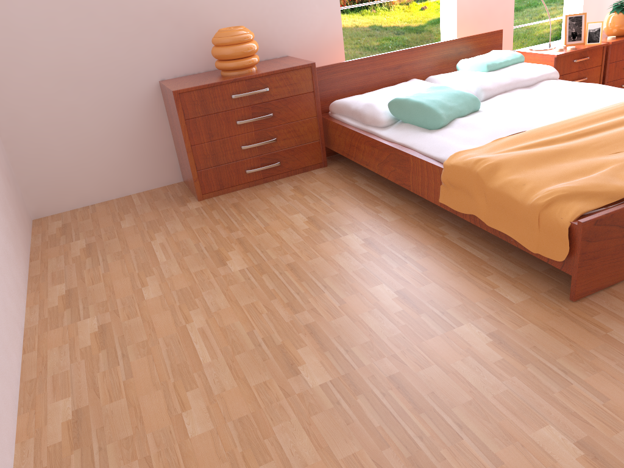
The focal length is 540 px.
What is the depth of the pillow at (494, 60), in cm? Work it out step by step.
Edge pixels: (458, 70), (519, 53)
Real span ≈ 40.2 cm
Apparent span = sqrt((519 - 458)^2 + (70 - 53)^2) = 63 px
Depth = focal length * real span / apparent span = 540 * 40.2 / 63 = 344.6 cm
